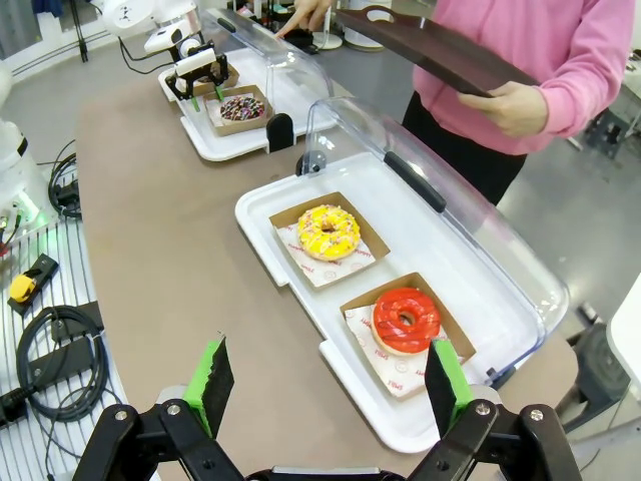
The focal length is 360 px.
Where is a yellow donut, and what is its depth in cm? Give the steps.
Position in the image: (328, 229)
Edges: (298, 237), (359, 228)
Apparent span = sqrt((359 - 298)^2 + (237 - 228)^2) = 62 px
Real span ≈ 9.1 cm
Distance = focal length * real span / apparent span = 360 * 9.1 / 62 = 52.8 cm
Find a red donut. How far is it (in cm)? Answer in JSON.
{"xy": [406, 320], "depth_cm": 46.0}
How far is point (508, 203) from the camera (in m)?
1.972
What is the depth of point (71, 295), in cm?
62.6
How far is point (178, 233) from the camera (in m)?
0.554
